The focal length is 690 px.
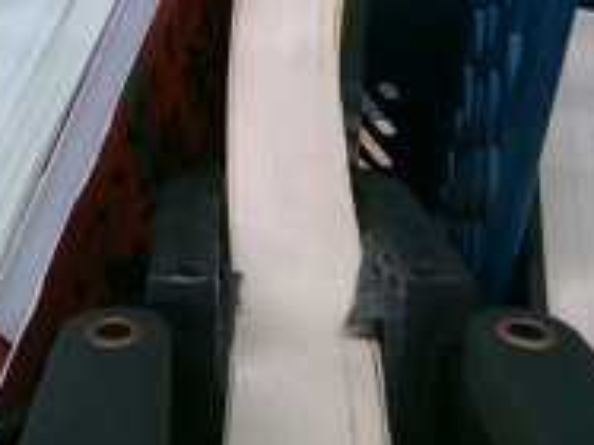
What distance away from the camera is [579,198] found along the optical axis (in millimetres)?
112

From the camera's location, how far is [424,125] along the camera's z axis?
23.0 centimetres

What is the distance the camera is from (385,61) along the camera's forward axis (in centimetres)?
21.1

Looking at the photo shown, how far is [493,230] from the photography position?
104 millimetres

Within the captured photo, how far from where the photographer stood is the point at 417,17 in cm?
19.3

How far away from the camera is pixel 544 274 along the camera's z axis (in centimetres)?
10.5

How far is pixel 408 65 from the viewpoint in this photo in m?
0.210

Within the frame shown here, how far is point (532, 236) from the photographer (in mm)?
107
